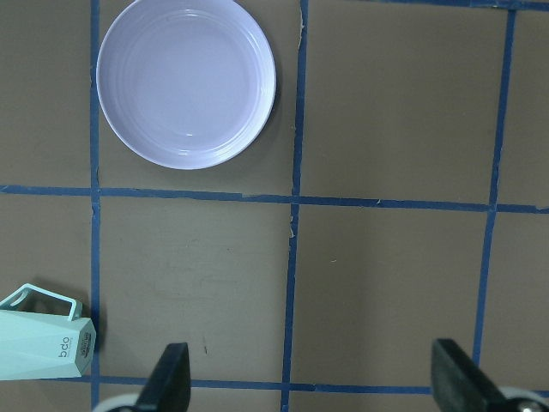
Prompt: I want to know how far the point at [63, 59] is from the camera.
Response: 18.3 inches.

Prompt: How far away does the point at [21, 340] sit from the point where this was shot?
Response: 17.0 inches.

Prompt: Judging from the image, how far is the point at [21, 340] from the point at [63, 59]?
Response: 12.6 inches.

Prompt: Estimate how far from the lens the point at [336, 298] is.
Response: 19.6 inches.

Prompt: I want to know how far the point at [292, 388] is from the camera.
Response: 20.0 inches.

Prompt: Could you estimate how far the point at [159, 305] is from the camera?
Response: 19.6 inches.

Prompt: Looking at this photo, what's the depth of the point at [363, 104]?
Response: 18.6 inches.

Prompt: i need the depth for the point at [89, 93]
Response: 18.5 inches.

